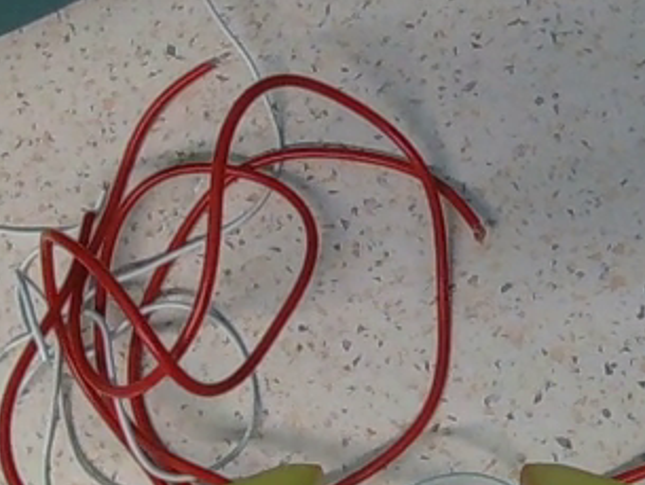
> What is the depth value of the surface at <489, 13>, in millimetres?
Approximately 237 mm.
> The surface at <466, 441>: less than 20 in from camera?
Yes
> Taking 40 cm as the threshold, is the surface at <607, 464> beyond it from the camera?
No
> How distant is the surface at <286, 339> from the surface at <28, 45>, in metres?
0.138 m or so.
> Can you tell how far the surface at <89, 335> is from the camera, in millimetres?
Its depth is about 264 mm.
